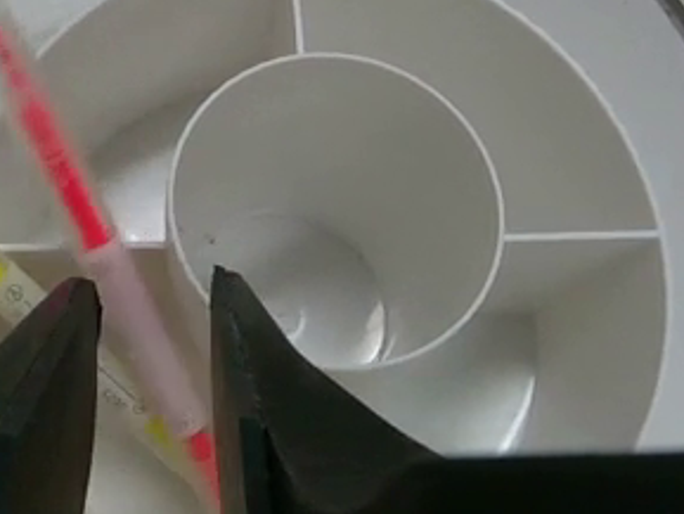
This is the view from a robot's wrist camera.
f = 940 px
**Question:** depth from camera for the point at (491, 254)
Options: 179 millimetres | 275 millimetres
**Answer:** 179 millimetres

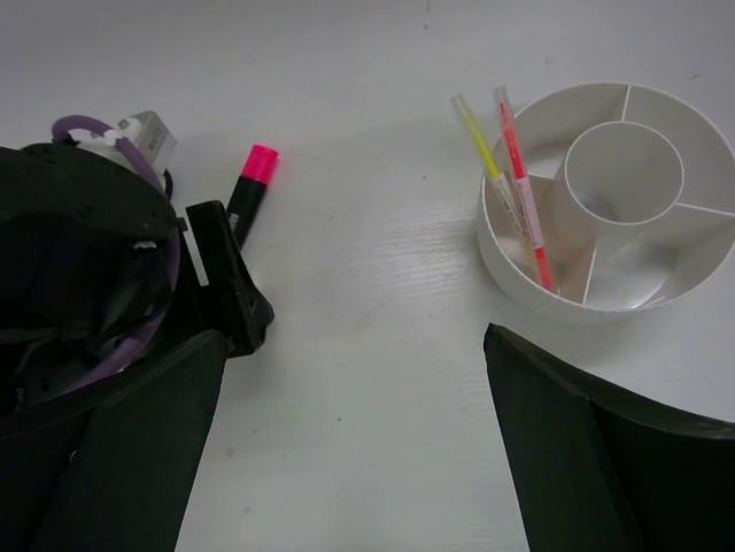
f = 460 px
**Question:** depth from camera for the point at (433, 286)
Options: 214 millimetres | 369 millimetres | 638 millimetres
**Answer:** 369 millimetres

